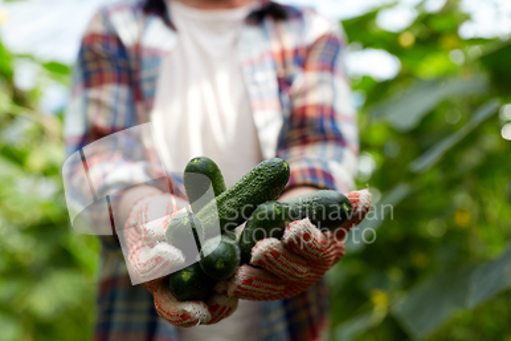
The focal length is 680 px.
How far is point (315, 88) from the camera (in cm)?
92.9
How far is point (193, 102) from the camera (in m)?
0.89
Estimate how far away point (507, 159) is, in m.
1.22
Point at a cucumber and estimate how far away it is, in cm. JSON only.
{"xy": [245, 197], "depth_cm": 65.5}
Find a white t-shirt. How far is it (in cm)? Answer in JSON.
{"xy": [234, 147], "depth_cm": 89.7}
